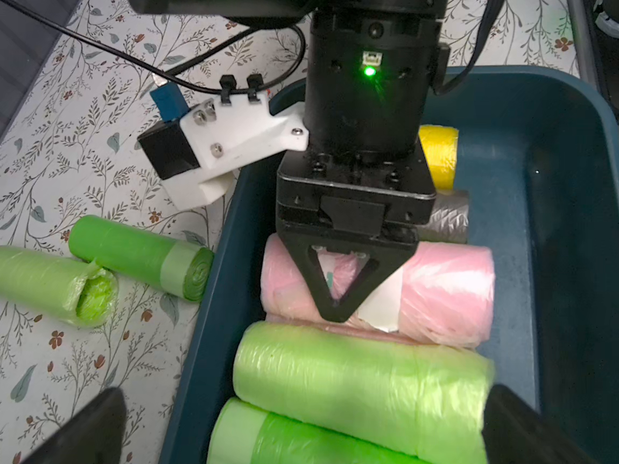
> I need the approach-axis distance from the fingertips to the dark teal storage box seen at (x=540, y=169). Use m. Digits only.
0.20
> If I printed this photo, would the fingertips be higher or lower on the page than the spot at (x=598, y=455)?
higher
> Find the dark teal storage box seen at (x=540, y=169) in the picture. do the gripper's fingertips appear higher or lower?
lower
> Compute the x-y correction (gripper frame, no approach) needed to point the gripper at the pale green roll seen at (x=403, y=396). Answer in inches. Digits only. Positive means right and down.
[+2, +3]
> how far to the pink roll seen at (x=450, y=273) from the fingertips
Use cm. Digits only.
13
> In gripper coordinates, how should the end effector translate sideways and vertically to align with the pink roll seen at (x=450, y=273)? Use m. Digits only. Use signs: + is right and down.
[+0.08, +0.03]
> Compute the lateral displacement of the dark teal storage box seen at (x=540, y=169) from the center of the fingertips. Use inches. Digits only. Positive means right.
+7
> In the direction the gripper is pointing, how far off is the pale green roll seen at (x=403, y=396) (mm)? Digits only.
54
